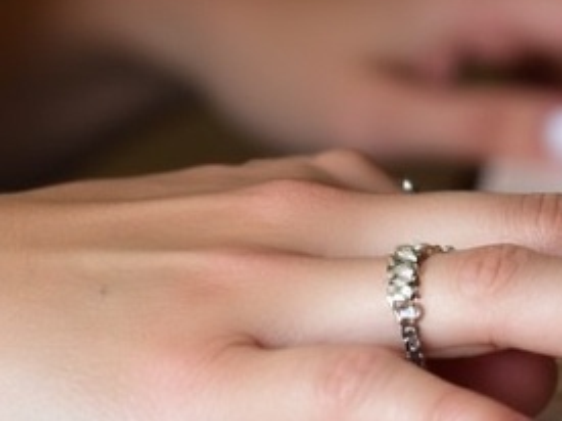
Question: I'm curious how long the silver ring @ (409, 295) is. (Unit: mm) Answer in JSON.
Answer: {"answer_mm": 17}

